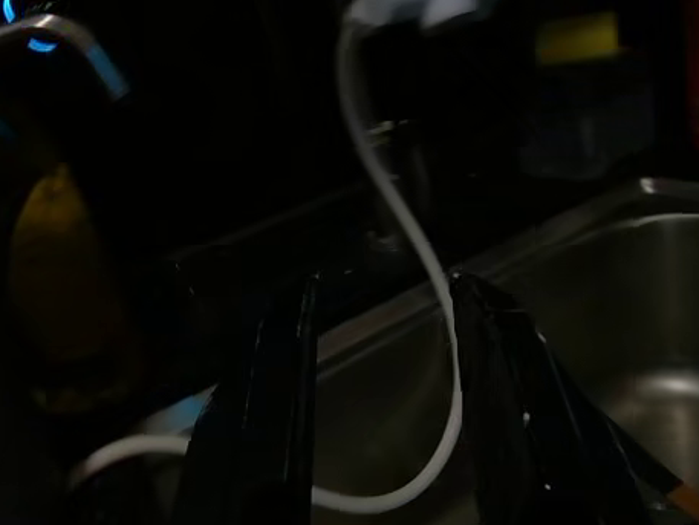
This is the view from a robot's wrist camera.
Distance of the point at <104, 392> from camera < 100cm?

Yes

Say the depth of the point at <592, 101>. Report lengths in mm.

It's 573mm away.

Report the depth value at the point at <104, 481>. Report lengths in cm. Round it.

About 36cm.

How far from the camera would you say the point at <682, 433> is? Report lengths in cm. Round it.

That's 56cm.

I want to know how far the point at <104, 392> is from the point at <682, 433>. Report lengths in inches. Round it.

Best guess: 19in.

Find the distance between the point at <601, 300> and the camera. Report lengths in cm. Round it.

That's 57cm.

